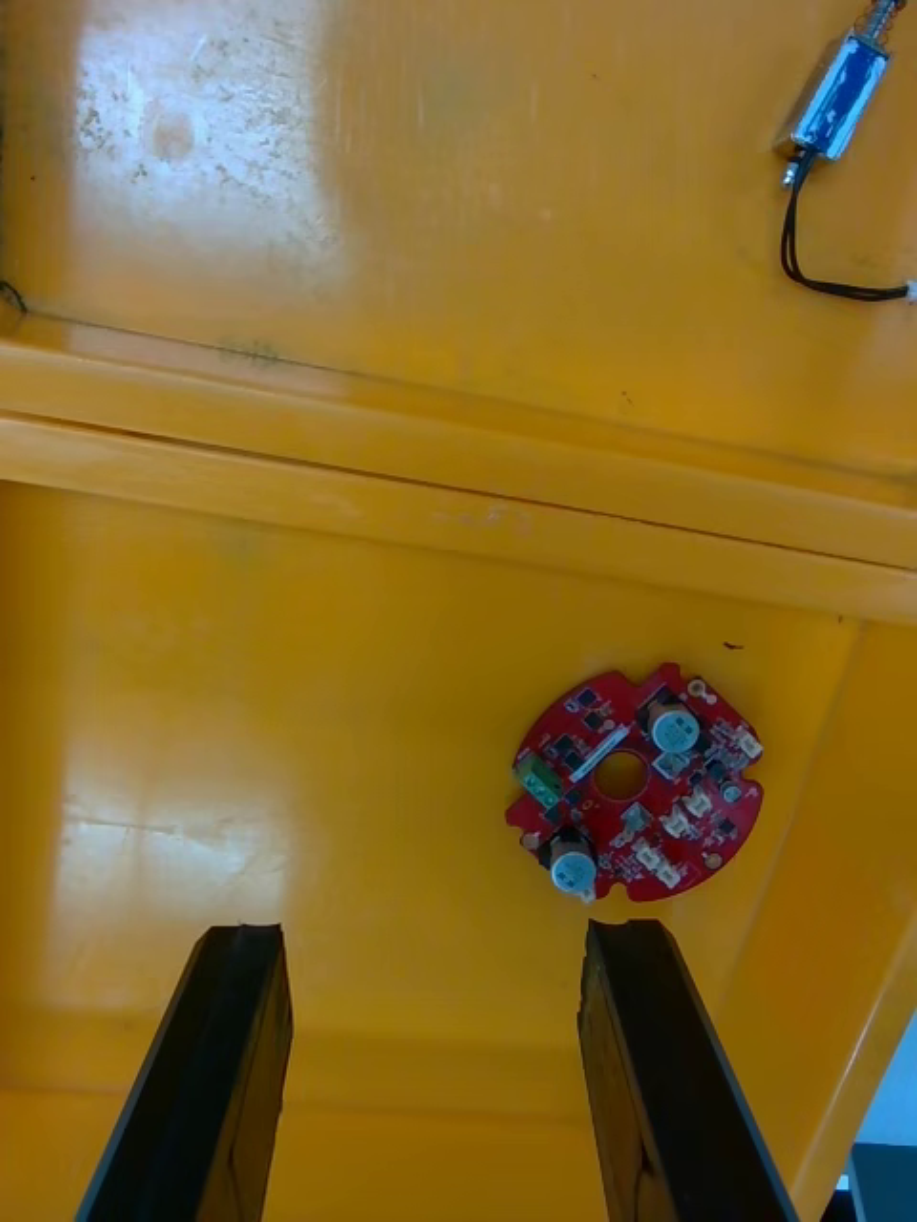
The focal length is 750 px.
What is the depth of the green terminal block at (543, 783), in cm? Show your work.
Physical size: about 1.9 cm
Edge pixels: (521, 761), (559, 799)
Apparent size = sqrt((559 - 521)^2 + (799 - 761)^2) = 54 px
Depth = focal length * physical size / apparent size = 750 * 1.9 / 54 = 26.4 cm
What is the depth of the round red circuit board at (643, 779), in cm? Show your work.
Physical size: about 8.8 cm
Edge pixels: (550, 873), (723, 700)
Apparent size = sqrt((723 - 550)^2 + (873 - 700)^2) = 245 px
Depth = focal length * physical size / apparent size = 750 * 8.8 / 245 = 26.9 cm
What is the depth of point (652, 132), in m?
0.218
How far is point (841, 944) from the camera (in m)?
0.262
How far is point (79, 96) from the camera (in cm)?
20.7
